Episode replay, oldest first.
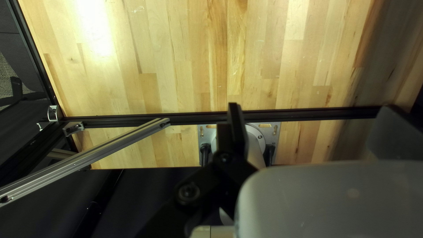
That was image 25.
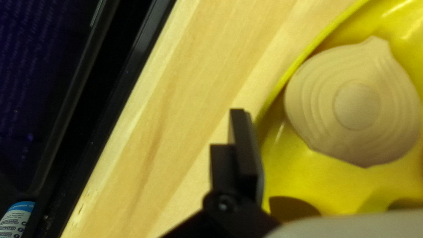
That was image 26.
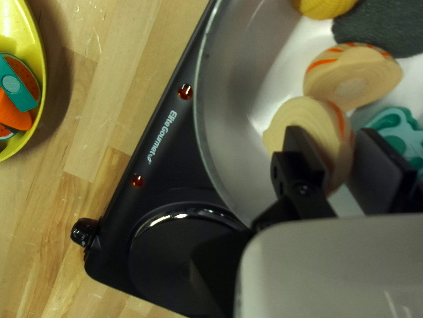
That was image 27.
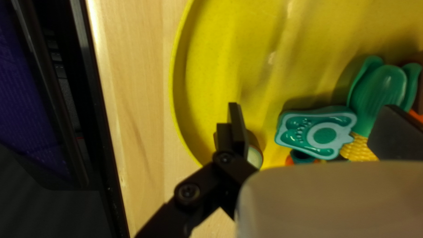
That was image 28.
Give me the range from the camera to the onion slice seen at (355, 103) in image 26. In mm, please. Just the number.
171
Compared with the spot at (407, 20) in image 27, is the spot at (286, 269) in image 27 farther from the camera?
nope
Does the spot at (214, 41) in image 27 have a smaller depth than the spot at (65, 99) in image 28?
yep
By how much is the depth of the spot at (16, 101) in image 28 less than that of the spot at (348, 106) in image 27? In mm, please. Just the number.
38
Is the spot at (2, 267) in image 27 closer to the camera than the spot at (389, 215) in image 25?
nope
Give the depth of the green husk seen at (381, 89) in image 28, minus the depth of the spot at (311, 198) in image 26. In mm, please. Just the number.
-47
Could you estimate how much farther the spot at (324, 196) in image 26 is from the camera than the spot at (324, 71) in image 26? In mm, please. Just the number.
34
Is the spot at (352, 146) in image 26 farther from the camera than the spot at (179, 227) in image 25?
yep
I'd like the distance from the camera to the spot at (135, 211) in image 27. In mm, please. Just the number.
301
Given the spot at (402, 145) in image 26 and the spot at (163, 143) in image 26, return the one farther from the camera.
spot at (163, 143) in image 26
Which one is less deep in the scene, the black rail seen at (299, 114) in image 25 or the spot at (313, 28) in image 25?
spot at (313, 28) in image 25
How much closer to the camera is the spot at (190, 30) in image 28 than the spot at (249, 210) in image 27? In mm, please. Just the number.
35
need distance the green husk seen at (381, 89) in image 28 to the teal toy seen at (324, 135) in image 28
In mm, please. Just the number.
48
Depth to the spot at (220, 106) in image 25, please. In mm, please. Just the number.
507
